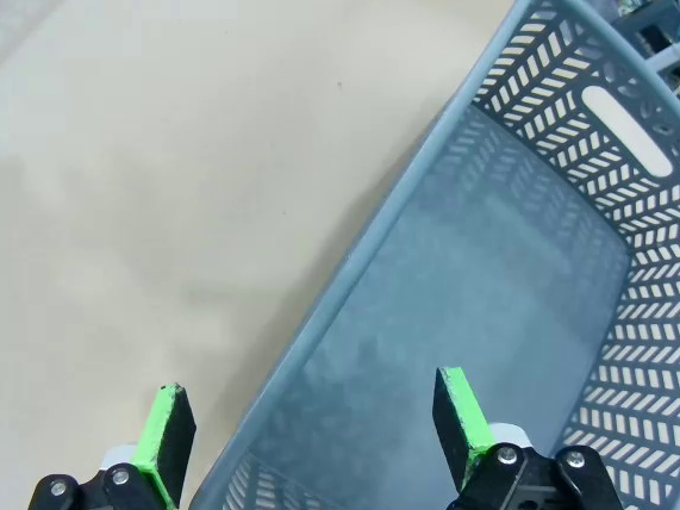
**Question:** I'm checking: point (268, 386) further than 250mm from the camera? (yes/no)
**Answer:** No

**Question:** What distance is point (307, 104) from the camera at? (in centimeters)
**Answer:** 27.2cm

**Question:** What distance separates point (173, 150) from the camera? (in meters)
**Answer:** 0.249m

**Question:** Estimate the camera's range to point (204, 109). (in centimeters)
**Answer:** 25.7cm

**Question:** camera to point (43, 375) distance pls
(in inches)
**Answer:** 8.3in

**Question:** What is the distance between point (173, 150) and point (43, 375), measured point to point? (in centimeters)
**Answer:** 16.1cm

